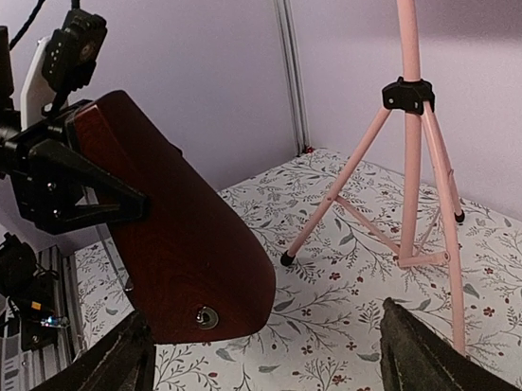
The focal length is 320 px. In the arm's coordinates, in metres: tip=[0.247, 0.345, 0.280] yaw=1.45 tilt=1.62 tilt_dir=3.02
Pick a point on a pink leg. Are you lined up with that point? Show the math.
Pink leg: at (381, 116)
Spot straight below the gripper: below the image
Gap right in the image ≈ 0.126 m
Gap up in the image ≈ 0.262 m
Image right, in the arm's axes = (cos(yaw), sin(yaw)) = (cos(1.45), sin(1.45)) = (0.121, 0.993)
Image up, in the arm's axes = (-sin(yaw), cos(yaw)) = (-0.993, 0.121)
Move = gap right × image right + gap up × image up = 0.126 × (0.121, 0.993) + 0.262 × (-0.993, 0.121) = (-0.245, 0.157) m
Goal = tip + move = (0.247, 0.345) + (-0.245, 0.157) = (0.002, 0.502) m
Length of the move = √((-0.245)² + 0.157²) = 0.291 m
Lined up (within 0.02 m)? 0.291 ≥ 0.02, so no
